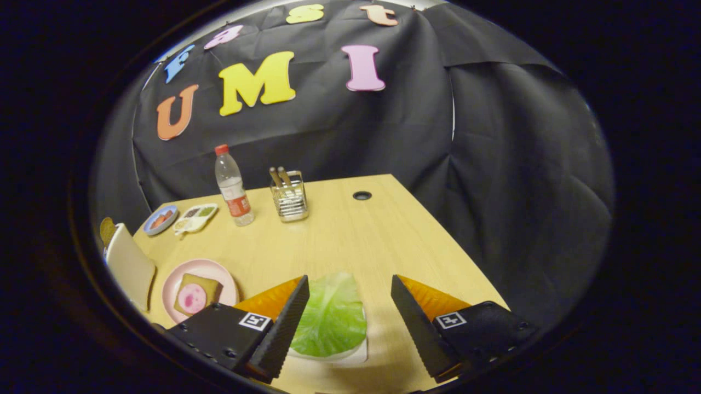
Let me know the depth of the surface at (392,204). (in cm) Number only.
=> 47.6
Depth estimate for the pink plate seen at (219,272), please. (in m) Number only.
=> 0.218
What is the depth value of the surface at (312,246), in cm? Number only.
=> 34.1
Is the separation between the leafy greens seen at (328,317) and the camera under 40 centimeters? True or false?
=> true
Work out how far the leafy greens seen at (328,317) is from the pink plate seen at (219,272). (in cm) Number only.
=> 21.7
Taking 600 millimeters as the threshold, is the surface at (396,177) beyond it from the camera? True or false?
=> true
